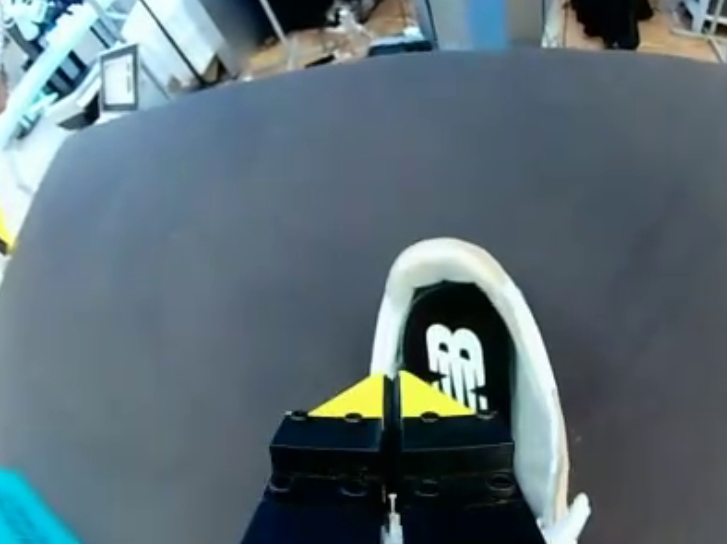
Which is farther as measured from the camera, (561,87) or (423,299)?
(561,87)

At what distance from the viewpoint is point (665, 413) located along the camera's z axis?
19.7 centimetres

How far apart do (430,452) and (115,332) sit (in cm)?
42.6

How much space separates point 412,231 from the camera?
0.31m

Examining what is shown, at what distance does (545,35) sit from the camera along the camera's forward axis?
647mm

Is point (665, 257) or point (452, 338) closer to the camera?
point (452, 338)

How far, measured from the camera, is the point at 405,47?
1017 millimetres

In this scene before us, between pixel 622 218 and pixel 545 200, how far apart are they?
0.07 m

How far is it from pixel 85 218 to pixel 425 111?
523mm

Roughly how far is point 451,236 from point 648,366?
0.18 meters

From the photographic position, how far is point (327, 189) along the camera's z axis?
1.172 feet

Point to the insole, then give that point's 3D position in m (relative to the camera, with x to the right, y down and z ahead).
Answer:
(456, 364), at (0.046, 0.047, 0.188)

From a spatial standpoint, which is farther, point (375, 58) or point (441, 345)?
point (375, 58)

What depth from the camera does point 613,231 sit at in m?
0.26

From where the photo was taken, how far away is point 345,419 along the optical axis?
0.09 metres

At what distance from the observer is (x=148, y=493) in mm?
291

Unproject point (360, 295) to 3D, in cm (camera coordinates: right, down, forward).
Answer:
(-0.2, 1.9, 30.5)

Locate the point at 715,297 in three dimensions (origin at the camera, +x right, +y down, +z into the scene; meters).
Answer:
(0.265, 0.030, 0.207)
